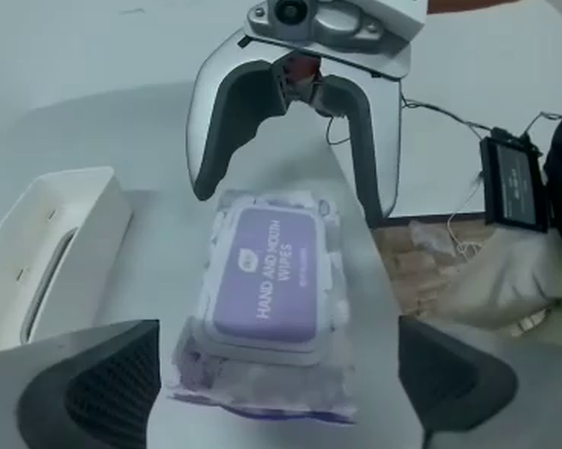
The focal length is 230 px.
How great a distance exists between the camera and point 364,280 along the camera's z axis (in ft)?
0.682

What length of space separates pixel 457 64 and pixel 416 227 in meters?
0.843

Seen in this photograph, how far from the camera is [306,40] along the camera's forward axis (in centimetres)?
11.0

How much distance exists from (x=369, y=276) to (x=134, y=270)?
8.73 inches

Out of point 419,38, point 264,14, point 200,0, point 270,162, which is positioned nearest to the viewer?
point 264,14

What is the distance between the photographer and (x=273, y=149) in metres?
0.329

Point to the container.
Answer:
(99, 236)

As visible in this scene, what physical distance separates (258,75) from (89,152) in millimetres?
375

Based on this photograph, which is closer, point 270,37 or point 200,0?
point 270,37

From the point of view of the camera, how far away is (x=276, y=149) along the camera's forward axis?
33.0 centimetres

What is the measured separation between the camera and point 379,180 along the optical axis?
115mm

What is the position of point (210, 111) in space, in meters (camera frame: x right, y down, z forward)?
(-0.041, -0.064, 0.120)

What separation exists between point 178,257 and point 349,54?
213 millimetres

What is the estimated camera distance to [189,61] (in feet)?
1.861

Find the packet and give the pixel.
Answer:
(264, 294)

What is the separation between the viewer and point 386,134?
0.366 ft

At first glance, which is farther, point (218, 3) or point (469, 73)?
point (469, 73)

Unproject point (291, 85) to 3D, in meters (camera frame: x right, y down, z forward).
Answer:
(0.008, -0.102, 0.151)

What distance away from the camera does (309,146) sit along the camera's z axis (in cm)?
34.1
